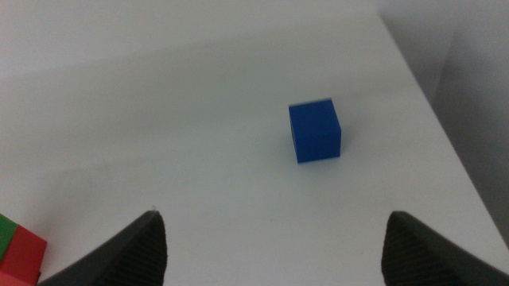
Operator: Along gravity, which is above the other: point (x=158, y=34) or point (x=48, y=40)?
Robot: Point (x=48, y=40)
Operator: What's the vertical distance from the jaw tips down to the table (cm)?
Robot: 23.9 cm
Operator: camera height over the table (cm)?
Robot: 35.2 cm
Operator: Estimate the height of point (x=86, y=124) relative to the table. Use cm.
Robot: 0.0 cm
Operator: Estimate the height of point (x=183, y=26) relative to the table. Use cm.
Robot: 2.3 cm
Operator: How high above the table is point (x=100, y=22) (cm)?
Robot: 5.4 cm
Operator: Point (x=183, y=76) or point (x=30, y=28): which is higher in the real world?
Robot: Point (x=30, y=28)
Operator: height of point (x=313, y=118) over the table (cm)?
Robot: 5.7 cm
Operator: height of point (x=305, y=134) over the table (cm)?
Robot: 5.7 cm
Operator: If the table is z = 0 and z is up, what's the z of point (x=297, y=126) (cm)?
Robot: 5.6 cm
